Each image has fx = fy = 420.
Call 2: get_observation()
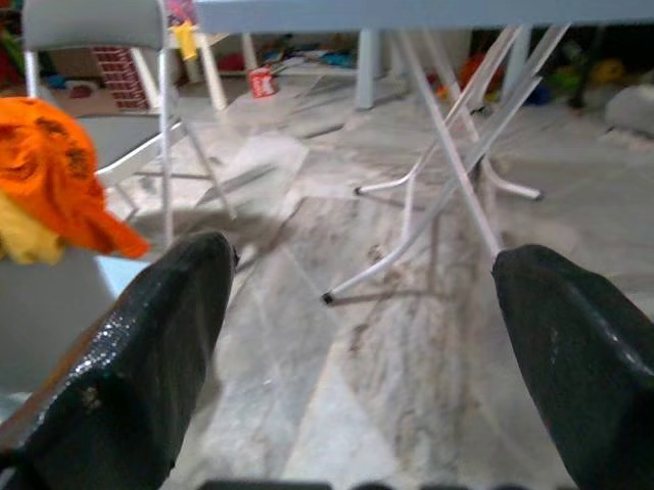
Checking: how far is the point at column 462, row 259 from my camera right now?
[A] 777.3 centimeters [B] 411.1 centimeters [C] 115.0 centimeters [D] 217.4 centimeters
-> [C] 115.0 centimeters
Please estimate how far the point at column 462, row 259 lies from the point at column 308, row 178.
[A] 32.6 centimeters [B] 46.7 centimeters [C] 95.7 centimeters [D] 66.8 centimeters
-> [D] 66.8 centimeters
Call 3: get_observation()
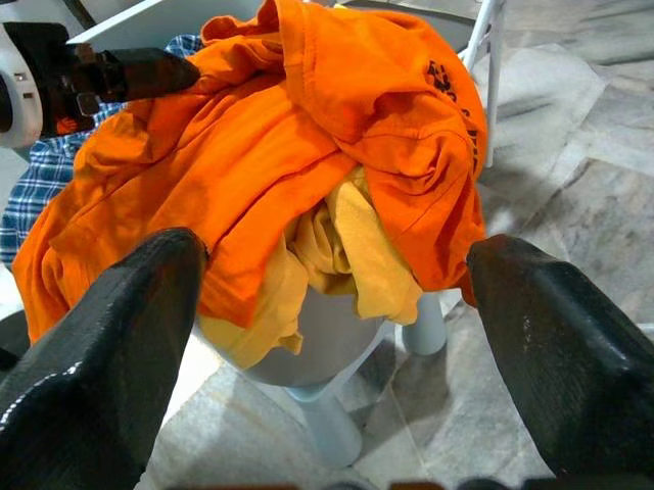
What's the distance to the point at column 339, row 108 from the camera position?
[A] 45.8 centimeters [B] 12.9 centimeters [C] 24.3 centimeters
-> [C] 24.3 centimeters
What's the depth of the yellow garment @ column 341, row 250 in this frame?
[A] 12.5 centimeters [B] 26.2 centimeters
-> [B] 26.2 centimeters
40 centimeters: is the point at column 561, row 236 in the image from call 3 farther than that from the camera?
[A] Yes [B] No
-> [A] Yes
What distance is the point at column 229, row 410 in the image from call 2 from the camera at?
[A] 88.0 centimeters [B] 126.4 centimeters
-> [A] 88.0 centimeters
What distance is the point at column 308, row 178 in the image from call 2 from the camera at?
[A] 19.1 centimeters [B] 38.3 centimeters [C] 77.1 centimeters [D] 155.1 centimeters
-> [D] 155.1 centimeters
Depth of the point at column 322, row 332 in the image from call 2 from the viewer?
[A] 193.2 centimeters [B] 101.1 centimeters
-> [B] 101.1 centimeters
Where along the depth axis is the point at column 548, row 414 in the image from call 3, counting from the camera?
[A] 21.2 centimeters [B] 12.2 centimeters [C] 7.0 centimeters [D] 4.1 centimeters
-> [C] 7.0 centimeters
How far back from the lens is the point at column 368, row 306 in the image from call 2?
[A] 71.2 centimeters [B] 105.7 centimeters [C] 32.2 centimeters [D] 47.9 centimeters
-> [B] 105.7 centimeters
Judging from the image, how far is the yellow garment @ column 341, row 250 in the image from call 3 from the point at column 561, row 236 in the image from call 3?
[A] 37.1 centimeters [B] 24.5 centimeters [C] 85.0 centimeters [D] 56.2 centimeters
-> [C] 85.0 centimeters
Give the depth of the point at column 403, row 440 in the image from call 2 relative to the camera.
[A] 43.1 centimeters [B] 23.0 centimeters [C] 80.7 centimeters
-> [C] 80.7 centimeters
